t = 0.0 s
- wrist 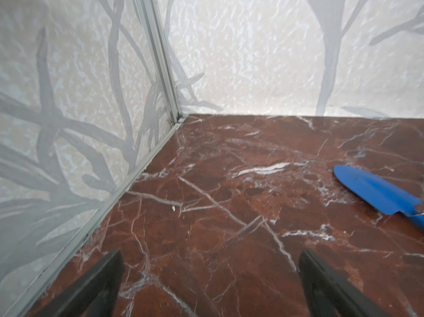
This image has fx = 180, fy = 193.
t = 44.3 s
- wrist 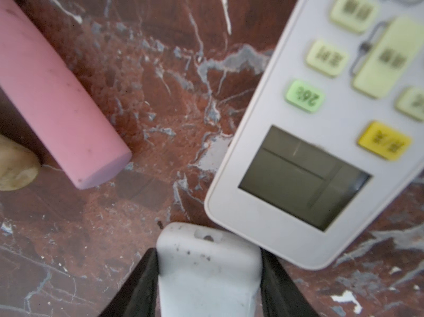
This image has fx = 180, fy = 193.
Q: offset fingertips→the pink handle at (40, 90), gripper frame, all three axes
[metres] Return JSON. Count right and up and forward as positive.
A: {"right_m": -0.063, "up_m": 0.079, "forward_m": 0.009}
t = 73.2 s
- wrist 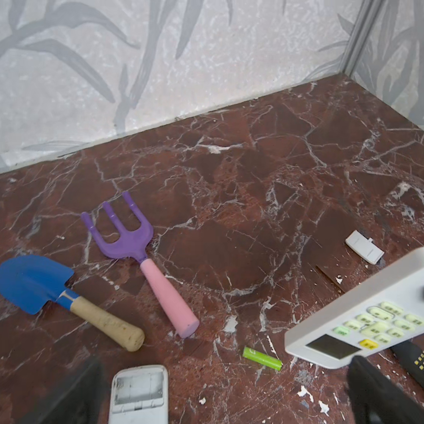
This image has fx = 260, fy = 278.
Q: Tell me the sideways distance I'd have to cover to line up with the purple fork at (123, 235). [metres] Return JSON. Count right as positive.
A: {"right_m": -0.138}
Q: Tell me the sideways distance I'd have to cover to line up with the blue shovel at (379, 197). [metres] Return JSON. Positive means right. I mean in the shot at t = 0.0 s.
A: {"right_m": 0.209}
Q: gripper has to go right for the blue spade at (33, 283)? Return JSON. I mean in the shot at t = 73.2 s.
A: {"answer": false}
